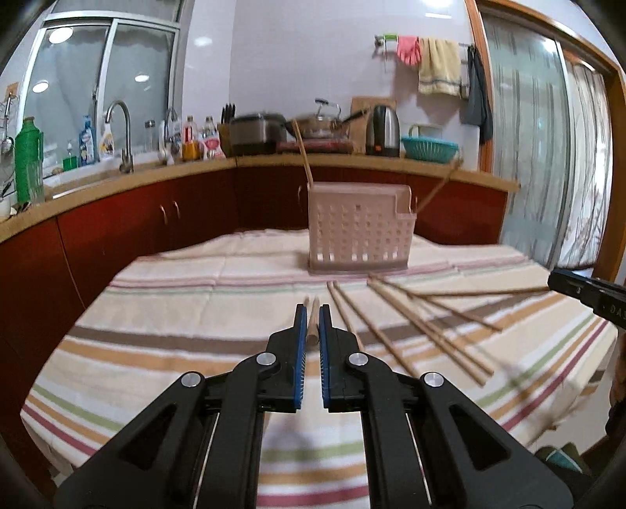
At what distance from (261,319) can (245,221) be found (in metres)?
0.855

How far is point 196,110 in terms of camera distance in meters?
1.251

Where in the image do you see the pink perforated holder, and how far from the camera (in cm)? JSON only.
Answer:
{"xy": [358, 231], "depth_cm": 37.9}

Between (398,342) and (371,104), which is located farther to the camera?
(371,104)

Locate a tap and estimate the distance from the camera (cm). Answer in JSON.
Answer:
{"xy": [128, 138], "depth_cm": 79.8}

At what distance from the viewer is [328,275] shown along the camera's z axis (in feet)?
1.341

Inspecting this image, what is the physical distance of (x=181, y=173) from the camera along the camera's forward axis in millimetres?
723

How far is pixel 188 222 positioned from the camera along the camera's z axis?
80.3 centimetres

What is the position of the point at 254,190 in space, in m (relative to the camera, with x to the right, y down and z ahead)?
(-0.255, -0.271, 1.000)

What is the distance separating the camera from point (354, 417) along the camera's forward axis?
17.4 centimetres

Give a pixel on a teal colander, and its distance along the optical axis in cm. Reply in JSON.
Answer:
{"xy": [429, 149], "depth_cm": 90.1}

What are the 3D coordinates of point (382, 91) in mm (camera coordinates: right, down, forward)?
(385, -909, 1095)

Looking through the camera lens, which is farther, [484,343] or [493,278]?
[493,278]

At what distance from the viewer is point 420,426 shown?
0.180 ft

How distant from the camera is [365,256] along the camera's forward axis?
0.402 m

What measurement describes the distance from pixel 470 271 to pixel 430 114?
1057 millimetres

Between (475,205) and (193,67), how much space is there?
1767 mm

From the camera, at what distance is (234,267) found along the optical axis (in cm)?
43.1

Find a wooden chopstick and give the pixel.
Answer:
[312,327]

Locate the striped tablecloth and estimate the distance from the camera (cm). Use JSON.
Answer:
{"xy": [188, 313], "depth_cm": 30.1}

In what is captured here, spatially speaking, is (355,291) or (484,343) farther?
(355,291)

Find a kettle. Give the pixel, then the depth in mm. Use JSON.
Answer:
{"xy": [384, 131], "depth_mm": 835}

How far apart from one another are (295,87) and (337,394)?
1.639m
